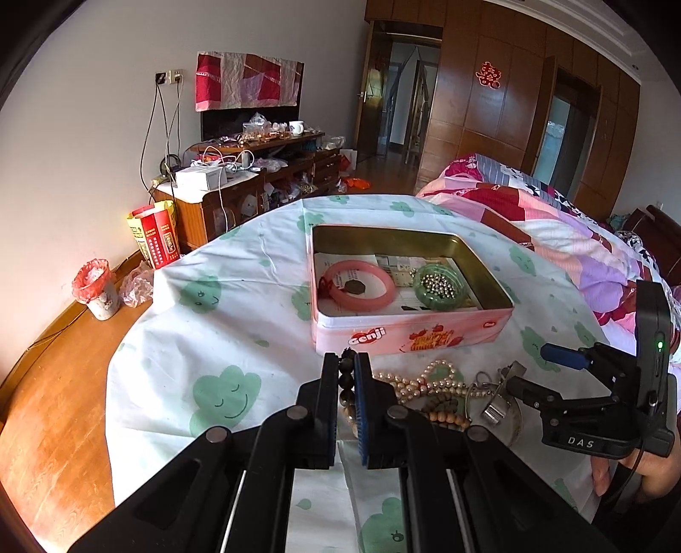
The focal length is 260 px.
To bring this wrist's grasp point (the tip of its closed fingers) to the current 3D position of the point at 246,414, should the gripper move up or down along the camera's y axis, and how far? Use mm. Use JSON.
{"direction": "down", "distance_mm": 47}

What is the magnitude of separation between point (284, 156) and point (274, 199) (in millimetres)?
333

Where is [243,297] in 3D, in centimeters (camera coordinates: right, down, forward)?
(-9.7, 0.4, 24.3)

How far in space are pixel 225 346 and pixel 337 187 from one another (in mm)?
2214

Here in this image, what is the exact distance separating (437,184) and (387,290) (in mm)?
980

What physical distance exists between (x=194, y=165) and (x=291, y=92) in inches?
38.62

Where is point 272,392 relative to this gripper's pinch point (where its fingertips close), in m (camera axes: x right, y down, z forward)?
(-0.050, 0.036, 0.041)

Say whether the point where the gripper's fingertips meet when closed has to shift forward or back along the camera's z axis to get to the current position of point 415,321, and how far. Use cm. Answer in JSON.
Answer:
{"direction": "forward", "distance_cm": 7.0}

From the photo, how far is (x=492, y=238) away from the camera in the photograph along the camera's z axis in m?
0.411

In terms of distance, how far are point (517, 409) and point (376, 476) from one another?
14.2cm

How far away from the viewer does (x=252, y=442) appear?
6.4cm

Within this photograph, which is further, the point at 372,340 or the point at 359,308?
the point at 359,308

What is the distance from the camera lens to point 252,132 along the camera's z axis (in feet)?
4.041

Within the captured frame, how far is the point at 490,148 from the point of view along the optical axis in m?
2.292

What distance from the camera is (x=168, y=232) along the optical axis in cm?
105.0

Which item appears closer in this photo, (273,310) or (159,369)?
(159,369)

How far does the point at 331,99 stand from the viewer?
2.072 m

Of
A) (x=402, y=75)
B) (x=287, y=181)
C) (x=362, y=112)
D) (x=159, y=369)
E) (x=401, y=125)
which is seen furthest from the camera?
(x=401, y=125)

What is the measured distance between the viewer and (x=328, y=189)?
205.8 centimetres

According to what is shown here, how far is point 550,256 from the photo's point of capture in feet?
1.748

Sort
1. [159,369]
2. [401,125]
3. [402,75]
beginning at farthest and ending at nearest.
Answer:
1. [401,125]
2. [402,75]
3. [159,369]

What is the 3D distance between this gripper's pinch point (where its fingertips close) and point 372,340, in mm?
81

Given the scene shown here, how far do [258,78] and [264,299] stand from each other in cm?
164.2

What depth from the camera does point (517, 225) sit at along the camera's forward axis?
27.60 inches

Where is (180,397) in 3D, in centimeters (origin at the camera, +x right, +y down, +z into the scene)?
(-11.6, 7.4, 14.9)

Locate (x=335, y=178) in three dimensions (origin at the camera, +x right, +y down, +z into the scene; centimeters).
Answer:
(-6.9, -97.8, 209.3)

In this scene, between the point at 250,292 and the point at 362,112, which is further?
the point at 362,112
